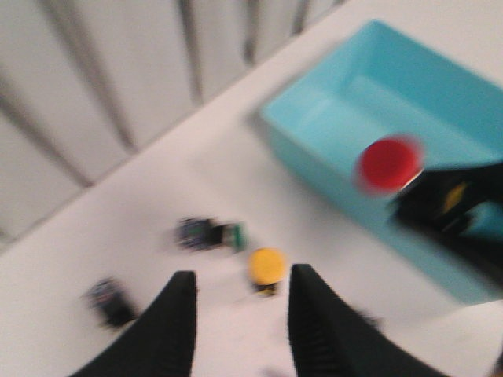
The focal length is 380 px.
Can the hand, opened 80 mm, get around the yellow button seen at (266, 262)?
yep

